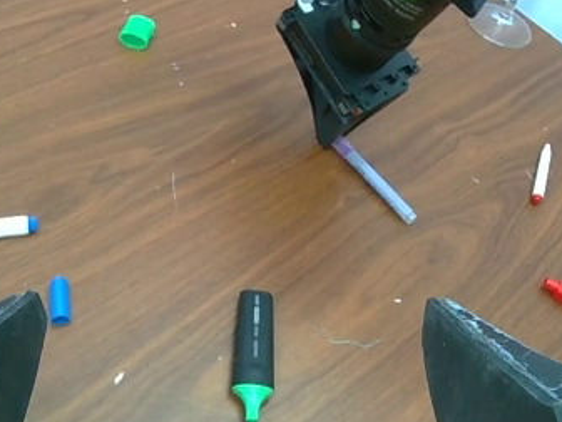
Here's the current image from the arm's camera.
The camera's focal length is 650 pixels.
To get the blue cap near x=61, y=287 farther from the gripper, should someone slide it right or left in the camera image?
left
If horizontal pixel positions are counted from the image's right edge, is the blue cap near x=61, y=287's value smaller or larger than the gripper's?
larger
